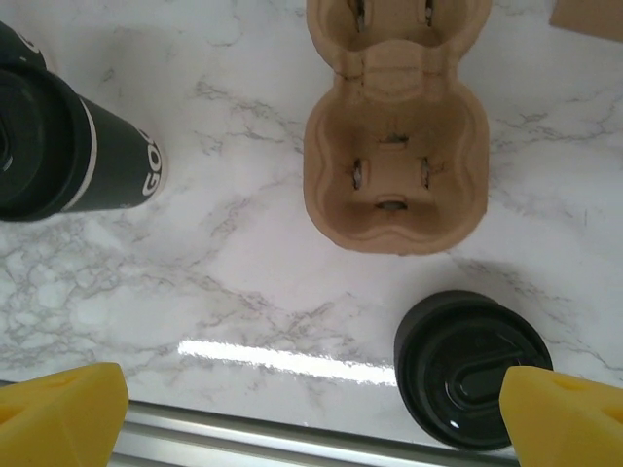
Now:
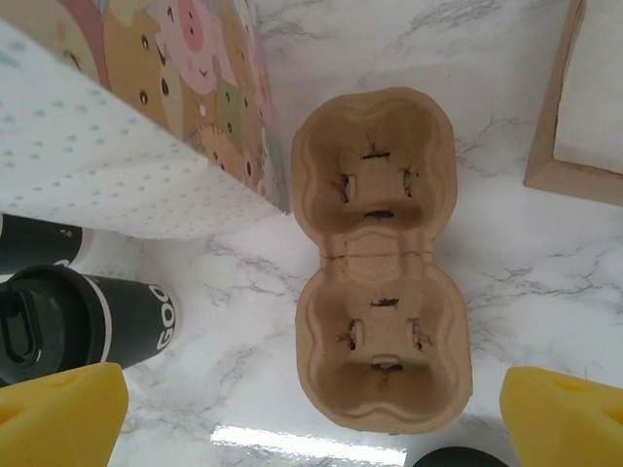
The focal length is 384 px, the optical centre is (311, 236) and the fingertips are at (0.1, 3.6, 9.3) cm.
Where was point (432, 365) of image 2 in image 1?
[440, 200]
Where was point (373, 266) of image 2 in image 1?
[394, 81]
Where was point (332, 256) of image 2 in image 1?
[346, 76]
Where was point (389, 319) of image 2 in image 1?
[398, 157]
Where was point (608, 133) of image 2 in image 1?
out of view
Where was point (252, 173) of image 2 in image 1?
out of view
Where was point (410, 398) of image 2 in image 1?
[419, 225]
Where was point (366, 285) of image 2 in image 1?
[382, 106]
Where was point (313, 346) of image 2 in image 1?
[322, 169]
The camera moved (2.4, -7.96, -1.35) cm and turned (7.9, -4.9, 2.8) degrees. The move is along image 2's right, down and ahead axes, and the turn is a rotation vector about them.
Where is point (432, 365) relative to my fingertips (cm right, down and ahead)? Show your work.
In image 1: (440, 200)
Lens distortion: small
With the camera's turn undone = (440, 200) rotated by (-7.9, 4.9, -2.8) degrees = (476, 246)
Parallax in y = 246 - 365 = -119 px
Pixels from centre = 246 - 236 = 10 px
Depth = (focal length * move down - pixels from centre * move ahead) / parallax = (384 * (-7.96) - 10 * (-1.35)) / (-119) = (-3056.64 - (-13.5)) / (-119) = -3043.14 / (-119) = 25.6 cm
Right of the camera = (x - centre x) * depth / focal length = (432 - 311) * 25.6 / 384 = 8.1 cm
Down from the camera = (y - centre y) * depth / focal length = (365 - 236) * 25.6 / 384 = 8.6 cm
From the fingertips = (right, down, depth) - fingertips = (8.1, 8.6, 25.6) - (0.1, 3.6, 9.3) = (8.0, 5.0, 16.3) cm
Between the fingers? no
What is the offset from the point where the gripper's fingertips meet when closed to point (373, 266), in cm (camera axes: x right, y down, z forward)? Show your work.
In image 1: (394, 81)
Lens distortion: small
With the camera's turn undone = (394, 81) rotated by (-7.9, 4.9, -2.8) degrees = (418, 133)
Parallax in y = 133 - 266 = -133 px
Pixels from centre = 133 - 236 = -103 px
Depth = (focal length * move down - pixels from centre * move ahead) / parallax = (384 * (-7.96) - (-103) * (-1.35)) / (-133) = (-3056.64 - 139.05) / (-133) = -3195.69 / (-133) = 24.0 cm
Right of the camera = (x - centre x) * depth / focal length = (373 - 311) * 24.0 / 384 = 3.9 cm
Down from the camera = (y - centre y) * depth / focal length = (266 - 236) * 24.0 / 384 = 1.9 cm
From the fingertips = (right, down, depth) - fingertips = (3.9, 1.9, 24.0) - (0.1, 3.6, 9.3) = (3.8, -1.7, 14.7) cm
Between the fingers? no
